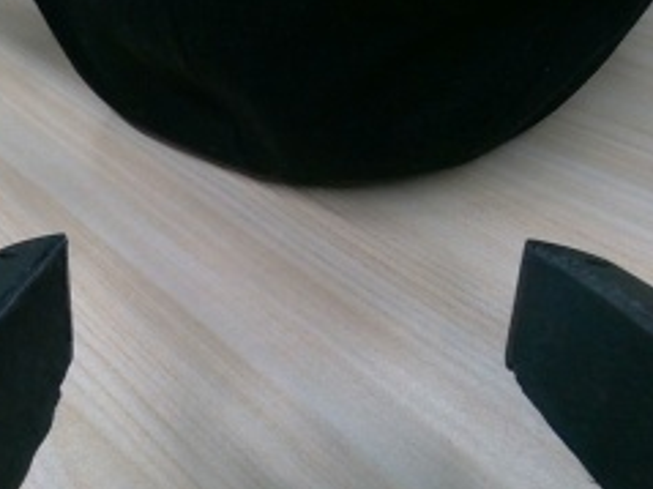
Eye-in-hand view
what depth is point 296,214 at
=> 16.4 centimeters
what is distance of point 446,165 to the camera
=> 16.6 centimeters
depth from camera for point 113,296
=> 15.1 centimeters
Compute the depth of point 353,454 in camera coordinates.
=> 12.7 centimeters
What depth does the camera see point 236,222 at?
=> 16.3 centimeters
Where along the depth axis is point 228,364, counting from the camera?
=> 13.9 centimeters
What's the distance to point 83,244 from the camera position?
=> 16.1 centimeters
